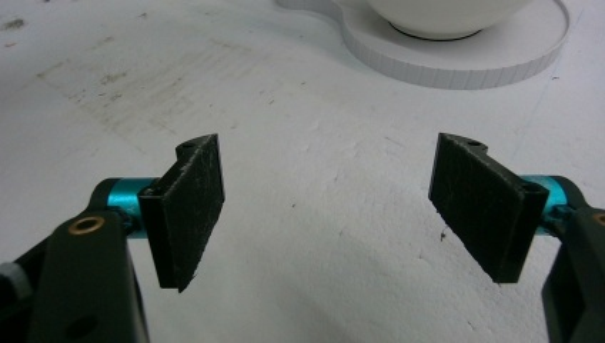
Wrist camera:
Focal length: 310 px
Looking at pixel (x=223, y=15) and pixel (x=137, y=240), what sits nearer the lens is pixel (x=137, y=240).
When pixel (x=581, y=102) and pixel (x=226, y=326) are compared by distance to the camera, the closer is pixel (x=226, y=326).
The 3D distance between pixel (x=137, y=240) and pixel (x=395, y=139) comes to 6.1 inches.
